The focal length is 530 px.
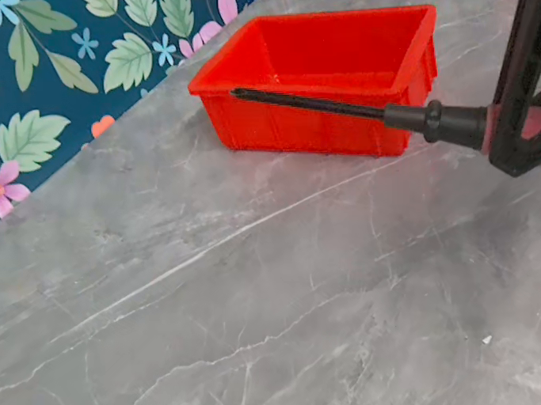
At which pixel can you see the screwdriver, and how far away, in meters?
(432, 123), 0.228 meters

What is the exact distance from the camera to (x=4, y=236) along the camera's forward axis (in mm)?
569

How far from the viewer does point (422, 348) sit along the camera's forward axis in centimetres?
30.4

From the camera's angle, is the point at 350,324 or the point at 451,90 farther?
the point at 451,90

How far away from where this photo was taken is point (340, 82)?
1.883 feet

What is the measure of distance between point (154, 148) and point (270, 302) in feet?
0.889

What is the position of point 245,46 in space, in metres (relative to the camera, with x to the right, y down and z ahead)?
(-0.015, -0.139, 0.577)

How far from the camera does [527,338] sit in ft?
0.918

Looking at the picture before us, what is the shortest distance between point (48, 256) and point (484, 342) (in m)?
0.379

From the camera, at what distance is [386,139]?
444mm

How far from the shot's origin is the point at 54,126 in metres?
0.668

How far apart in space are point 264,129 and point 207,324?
18.3 centimetres

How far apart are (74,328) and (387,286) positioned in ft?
0.764

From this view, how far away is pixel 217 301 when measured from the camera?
15.75 inches

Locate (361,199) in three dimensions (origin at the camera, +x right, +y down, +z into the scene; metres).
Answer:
(0.074, -0.002, 0.429)

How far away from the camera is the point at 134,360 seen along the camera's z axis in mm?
386

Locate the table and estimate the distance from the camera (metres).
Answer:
(417, 399), 0.281 metres

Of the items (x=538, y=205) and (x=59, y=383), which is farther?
(x=59, y=383)
